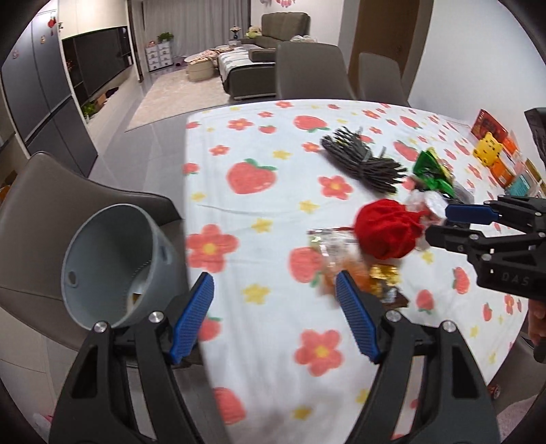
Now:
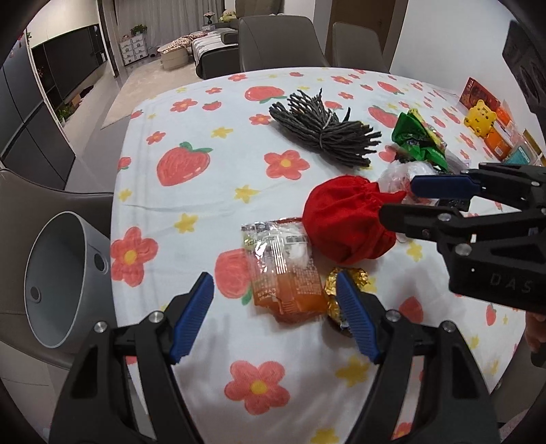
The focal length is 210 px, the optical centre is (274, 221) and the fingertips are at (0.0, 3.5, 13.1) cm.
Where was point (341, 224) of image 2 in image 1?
[384, 231]
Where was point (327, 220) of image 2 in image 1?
[376, 228]
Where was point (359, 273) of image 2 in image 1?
[390, 267]
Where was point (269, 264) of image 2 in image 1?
[332, 258]
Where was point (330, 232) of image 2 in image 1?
[377, 236]
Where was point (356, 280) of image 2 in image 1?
[387, 273]
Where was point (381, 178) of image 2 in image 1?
[404, 202]
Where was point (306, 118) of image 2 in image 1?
[350, 151]
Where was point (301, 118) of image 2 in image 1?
[346, 151]
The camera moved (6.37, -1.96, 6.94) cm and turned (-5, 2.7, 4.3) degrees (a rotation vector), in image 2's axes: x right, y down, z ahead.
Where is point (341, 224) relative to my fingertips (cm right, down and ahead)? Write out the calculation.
In image 1: (384, 231)
Lens distortion: too large to triangulate
Estimated depth ≈ 14.5 cm
Right of the camera ≈ 4.8 cm
Down from the camera ≈ 0.2 cm
Offset = (right, down, depth) - fingertips = (4.8, 0.2, 14.5) - (0.0, 3.5, 13.1) = (4.8, -3.3, 1.4) cm
Would the fingertips close on that exact spot? no
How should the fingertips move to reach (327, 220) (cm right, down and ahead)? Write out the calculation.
In image 1: (376, 228)
Lens distortion: too large to triangulate
Estimated depth ≈ 15.2 cm
Right of the camera = (x - centre x) × depth / focal length = (327 - 274) × 15.2 / 210 = 3.8 cm
Down from the camera = (y - centre y) × depth / focal length = (220 - 221) × 15.2 / 210 = -0.1 cm
Offset = (right, down, depth) - fingertips = (3.8, -0.1, 15.2) - (0.0, 3.5, 13.1) = (3.8, -3.6, 2.1) cm
Would the fingertips close on that exact spot? no
